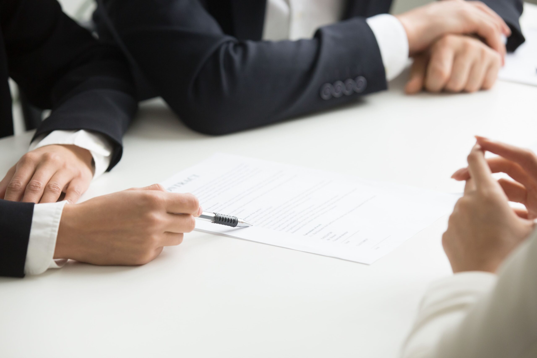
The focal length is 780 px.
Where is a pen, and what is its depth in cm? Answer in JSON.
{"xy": [224, 220], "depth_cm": 73.3}
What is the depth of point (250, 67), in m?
0.969
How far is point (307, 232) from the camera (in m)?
0.737
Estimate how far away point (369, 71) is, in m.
1.033
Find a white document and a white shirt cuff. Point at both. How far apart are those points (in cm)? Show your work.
White document: pixel (309, 207), depth ≈ 77.5 cm
White shirt cuff: pixel (82, 141), depth ≈ 85.2 cm
Difference in the image plane ≈ 25.4 cm
Depth difference = 85.2 - 77.5 = 7.7 cm
Total distance = sqrt(difference in the image plane^2 + depth difference^2) = sqrt(25.4^2 + 7.7^2) = 26.5 cm
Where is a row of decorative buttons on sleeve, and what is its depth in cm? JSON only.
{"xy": [343, 88], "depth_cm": 102.0}
